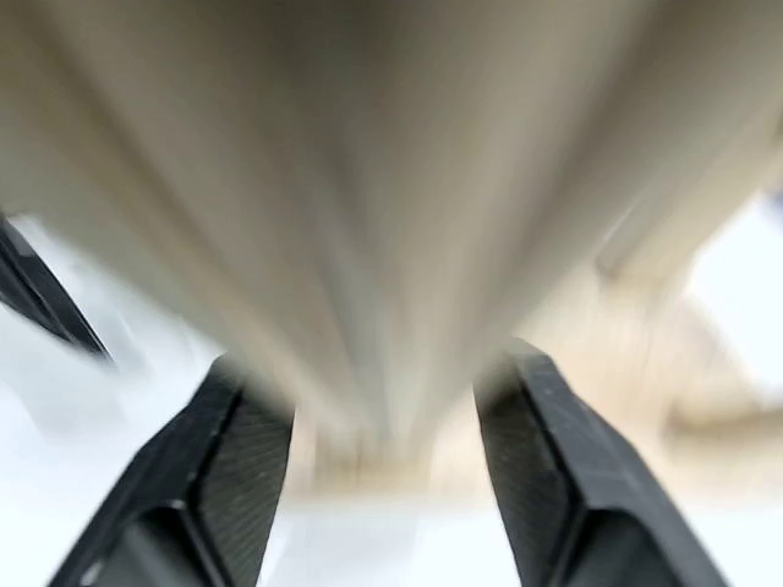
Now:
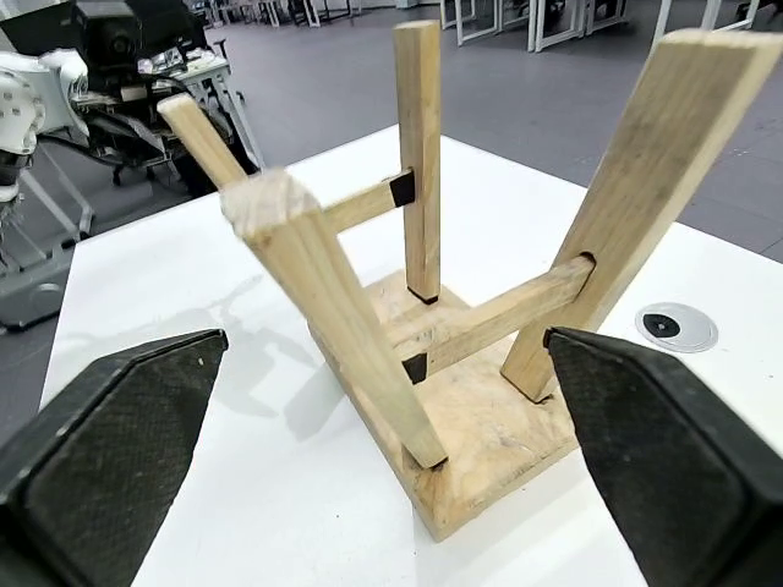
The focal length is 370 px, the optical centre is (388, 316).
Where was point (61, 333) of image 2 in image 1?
out of view
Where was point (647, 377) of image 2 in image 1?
on the gripper
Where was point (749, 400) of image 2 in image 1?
out of view
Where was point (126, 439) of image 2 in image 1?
on the gripper
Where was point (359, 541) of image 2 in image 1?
out of view
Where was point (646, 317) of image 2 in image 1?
out of view
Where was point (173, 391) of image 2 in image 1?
on the gripper
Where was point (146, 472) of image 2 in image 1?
on the gripper
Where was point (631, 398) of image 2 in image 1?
on the gripper
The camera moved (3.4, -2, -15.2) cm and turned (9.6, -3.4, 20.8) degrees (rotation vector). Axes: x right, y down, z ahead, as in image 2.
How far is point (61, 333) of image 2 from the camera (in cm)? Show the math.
Match in image 1: out of view, so can't triangulate
Depth ~ 48.5 cm
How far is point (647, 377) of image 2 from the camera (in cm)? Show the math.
Match in image 1: it moves with the camera, so can't triangulate
Depth ~ 6.4 cm
